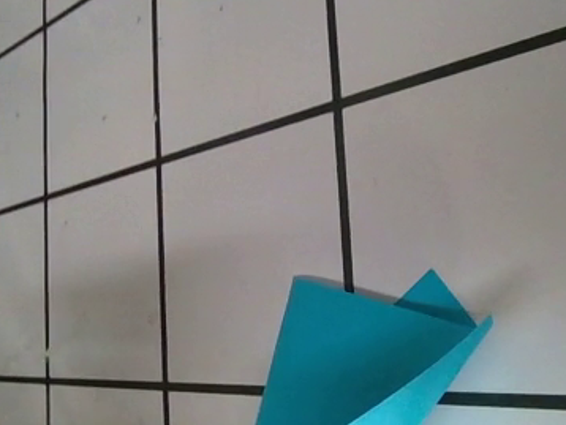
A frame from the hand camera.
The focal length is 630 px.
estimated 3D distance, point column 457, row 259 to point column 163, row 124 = 0.16 m.
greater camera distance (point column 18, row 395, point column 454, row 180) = Point column 18, row 395.
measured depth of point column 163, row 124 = 0.29 m.
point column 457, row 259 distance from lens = 0.19 m.
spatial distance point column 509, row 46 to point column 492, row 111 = 0.02 m.
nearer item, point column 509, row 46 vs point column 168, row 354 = Point column 509, row 46.
